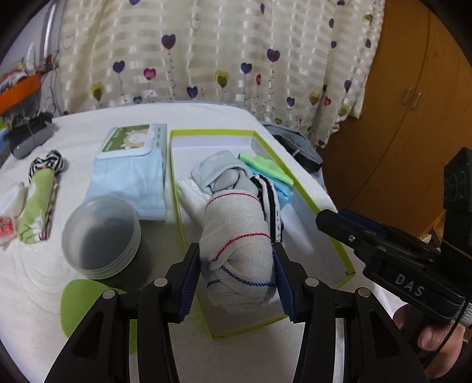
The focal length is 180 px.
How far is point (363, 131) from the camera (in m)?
0.70
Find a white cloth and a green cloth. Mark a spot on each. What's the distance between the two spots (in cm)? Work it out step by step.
White cloth: pixel (238, 272), depth: about 8.6 cm
Green cloth: pixel (264, 165), depth: about 22.1 cm
Offset across the image: about 8.6 cm
Depth offset = 22.1 - 8.6 = 13.5 cm
Total distance = sqrt(offset across the image^2 + depth offset^2) = sqrt(8.6^2 + 13.5^2) = 16.0 cm
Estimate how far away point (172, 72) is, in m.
0.52
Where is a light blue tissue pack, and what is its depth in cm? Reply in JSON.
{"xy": [130, 161], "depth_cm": 15.0}
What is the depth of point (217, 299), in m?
0.09
